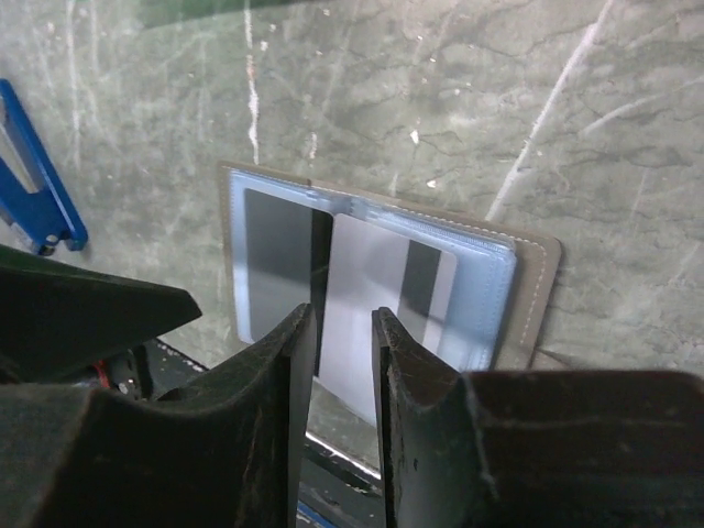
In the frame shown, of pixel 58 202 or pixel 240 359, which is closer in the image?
pixel 240 359

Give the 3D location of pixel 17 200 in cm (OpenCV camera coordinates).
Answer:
(-25.9, -4.5, 32.3)

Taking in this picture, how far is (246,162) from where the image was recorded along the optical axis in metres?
0.209

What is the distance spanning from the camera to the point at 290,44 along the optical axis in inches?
6.84

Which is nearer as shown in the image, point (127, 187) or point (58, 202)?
point (127, 187)

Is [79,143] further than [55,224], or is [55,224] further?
[55,224]

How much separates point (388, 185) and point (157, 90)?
0.154m

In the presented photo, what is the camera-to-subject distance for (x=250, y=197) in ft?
0.683

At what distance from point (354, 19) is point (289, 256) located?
0.334 ft

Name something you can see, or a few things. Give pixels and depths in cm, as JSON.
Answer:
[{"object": "dark credit card", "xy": [274, 260], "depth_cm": 20.8}, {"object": "silvery credit card", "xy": [369, 274], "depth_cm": 17.5}]

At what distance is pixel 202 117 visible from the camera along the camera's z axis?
0.218 metres

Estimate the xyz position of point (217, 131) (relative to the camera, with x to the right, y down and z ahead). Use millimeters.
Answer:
(-72, -65, 215)

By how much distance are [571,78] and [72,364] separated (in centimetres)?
20.4

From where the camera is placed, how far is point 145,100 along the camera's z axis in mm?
244

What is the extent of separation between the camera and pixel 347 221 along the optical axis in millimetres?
176

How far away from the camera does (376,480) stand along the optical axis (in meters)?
0.220

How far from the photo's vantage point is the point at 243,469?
61mm

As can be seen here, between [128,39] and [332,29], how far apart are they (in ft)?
0.476
